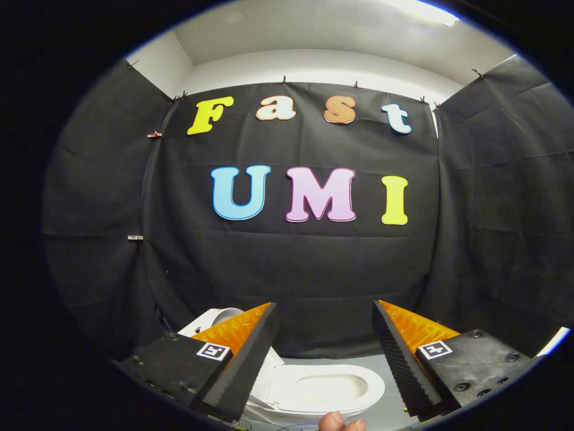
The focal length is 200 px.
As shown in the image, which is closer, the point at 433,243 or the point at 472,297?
the point at 472,297

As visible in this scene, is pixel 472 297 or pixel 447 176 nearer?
pixel 472 297

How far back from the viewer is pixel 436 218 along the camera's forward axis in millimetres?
879

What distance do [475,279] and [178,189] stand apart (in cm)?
166.8

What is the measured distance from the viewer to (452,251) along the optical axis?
75.3 centimetres

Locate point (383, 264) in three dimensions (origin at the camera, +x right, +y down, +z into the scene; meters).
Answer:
(0.488, 0.290, 0.889)

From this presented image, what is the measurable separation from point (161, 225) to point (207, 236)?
1.176 ft

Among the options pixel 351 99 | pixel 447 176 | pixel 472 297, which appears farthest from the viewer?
pixel 351 99

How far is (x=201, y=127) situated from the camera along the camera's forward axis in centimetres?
101.6

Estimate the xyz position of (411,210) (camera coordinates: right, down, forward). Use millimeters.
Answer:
(657, -38, 890)

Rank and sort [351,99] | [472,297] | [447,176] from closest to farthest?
1. [472,297]
2. [447,176]
3. [351,99]

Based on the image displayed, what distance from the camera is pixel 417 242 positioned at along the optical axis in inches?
34.82

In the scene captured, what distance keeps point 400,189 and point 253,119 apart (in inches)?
36.72

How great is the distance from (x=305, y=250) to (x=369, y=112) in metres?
0.965

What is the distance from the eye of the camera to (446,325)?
648 mm

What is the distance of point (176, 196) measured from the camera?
0.994 meters

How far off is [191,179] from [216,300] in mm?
758

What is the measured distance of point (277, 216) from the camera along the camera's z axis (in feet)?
3.061

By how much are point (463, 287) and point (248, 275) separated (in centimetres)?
112.2

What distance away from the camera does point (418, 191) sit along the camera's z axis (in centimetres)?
89.1

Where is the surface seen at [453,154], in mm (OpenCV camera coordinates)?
(910, -423, 757)

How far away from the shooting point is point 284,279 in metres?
0.906
